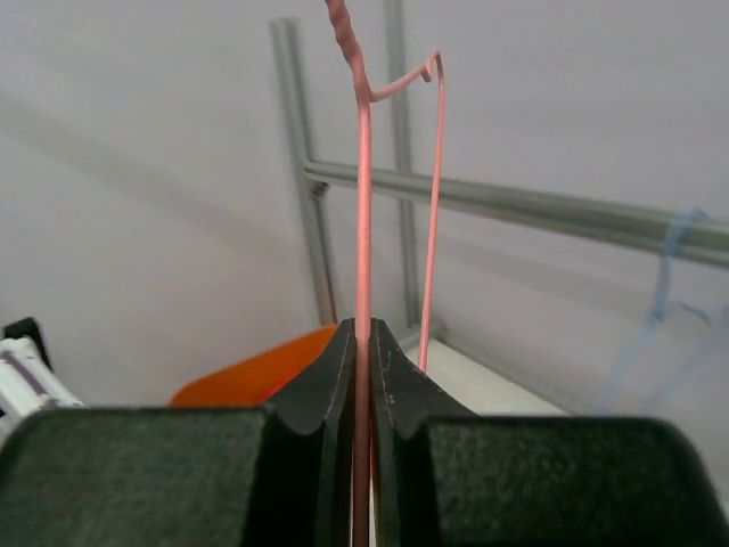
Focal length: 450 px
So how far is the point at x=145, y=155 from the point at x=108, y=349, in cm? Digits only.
34.6
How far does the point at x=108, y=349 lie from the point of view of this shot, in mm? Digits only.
784
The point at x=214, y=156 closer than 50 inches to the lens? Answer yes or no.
yes
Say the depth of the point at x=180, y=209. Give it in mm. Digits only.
785
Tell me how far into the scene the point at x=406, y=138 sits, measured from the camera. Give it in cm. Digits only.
100.6
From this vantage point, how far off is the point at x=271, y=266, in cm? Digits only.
92.5
